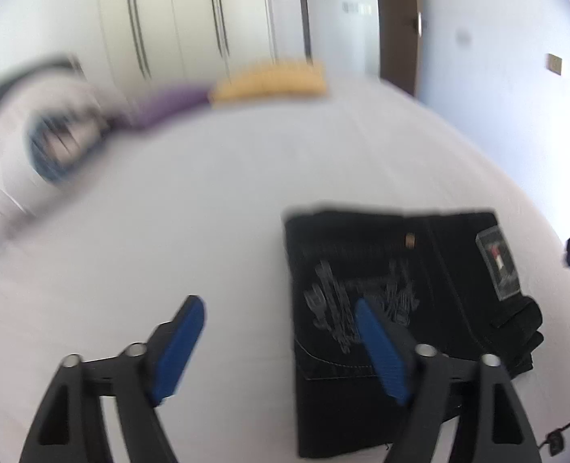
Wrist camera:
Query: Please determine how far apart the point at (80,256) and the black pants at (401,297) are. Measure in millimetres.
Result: It comes to 469 mm.
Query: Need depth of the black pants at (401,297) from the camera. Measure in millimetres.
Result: Roughly 220 mm.
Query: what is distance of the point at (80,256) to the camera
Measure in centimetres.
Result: 32 cm, roughly.
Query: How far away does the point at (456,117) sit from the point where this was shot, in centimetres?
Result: About 152 cm from the camera.
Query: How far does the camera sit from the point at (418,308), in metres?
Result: About 0.21 m.
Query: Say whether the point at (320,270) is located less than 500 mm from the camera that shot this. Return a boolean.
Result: True
